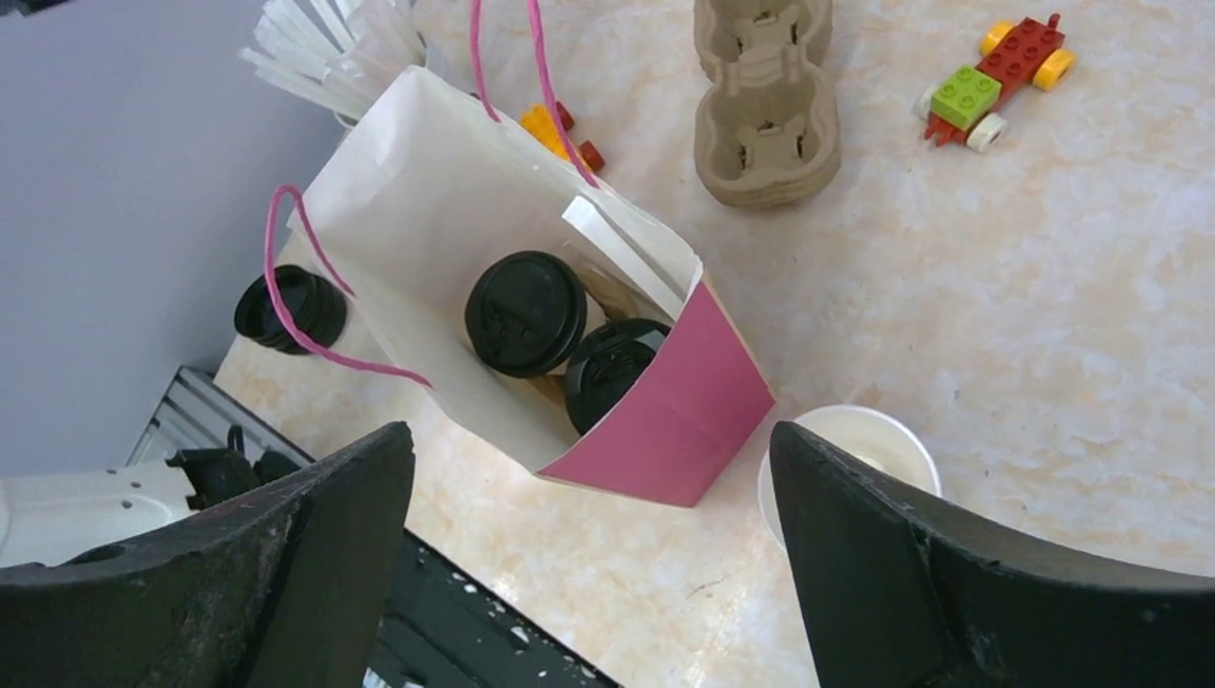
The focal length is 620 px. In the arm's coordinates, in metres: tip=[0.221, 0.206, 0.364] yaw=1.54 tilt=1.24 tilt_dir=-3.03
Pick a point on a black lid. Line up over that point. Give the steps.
Black lid: at (525, 311)
Spot straight below the gripper: (780, 525)
Offset right in the picture ≈ -0.140 m
Offset up in the picture ≈ 0.136 m
Picture right, in the arm's axes = (cos(yaw), sin(yaw)) = (cos(1.54), sin(1.54)) = (0.031, 1.000)
Picture up, in the arm's axes = (-sin(yaw), cos(yaw)) = (-1.000, 0.031)
Move = offset right × picture right + offset up × picture up = -0.140 × (0.031, 1.000) + 0.136 × (-1.000, 0.031) = (-0.140, -0.136) m
Target = tip + move = (0.221, 0.206) + (-0.140, -0.136) = (0.081, 0.070) m
Distance to move = √((-0.140)² + (-0.136)²) = 0.195 m
Lined up already (within 0.02 m)? 0.195 ≥ 0.02, so no
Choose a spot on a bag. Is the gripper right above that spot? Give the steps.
Bag: at (440, 192)
Spot straight below the gripper: (780, 525)
Offset right in the picture ≈ -0.165 m
Offset up in the picture ≈ 0.193 m
Picture right, in the arm's axes = (cos(yaw), sin(yaw)) = (cos(1.54), sin(1.54)) = (0.031, 1.000)
Picture up, in the arm's axes = (-sin(yaw), cos(yaw)) = (-1.000, 0.031)
Move = offset right × picture right + offset up × picture up = -0.165 × (0.031, 1.000) + 0.193 × (-1.000, 0.031) = (-0.198, -0.159) m
Target = tip + move = (0.221, 0.206) + (-0.198, -0.159) = (0.023, 0.047) m
Distance to move = √((-0.198)² + (-0.159)²) = 0.254 m
Lined up (within 0.02 m)? 0.254 ≥ 0.02, so no
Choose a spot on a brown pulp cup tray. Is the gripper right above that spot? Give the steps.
Brown pulp cup tray: at (765, 154)
Spot straight below the gripper: (780, 525)
Offset right in the picture ≈ 0.020 m (measured in the arm's xy plane; from this camera angle, the point appears left of the landing spot)
Offset up in the picture ≈ 0.288 m
Picture right, in the arm's axes = (cos(yaw), sin(yaw)) = (cos(1.54), sin(1.54)) = (0.031, 1.000)
Picture up, in the arm's axes = (-sin(yaw), cos(yaw)) = (-1.000, 0.031)
Move = offset right × picture right + offset up × picture up = 0.020 × (0.031, 1.000) + 0.288 × (-1.000, 0.031) = (-0.287, 0.029) m
Target = tip + move = (0.221, 0.206) + (-0.287, 0.029) = (-0.066, 0.235) m
Distance to move = √((-0.287)² + 0.029²) = 0.288 m
Lined up (within 0.02 m)? 0.288 ≥ 0.02, so no
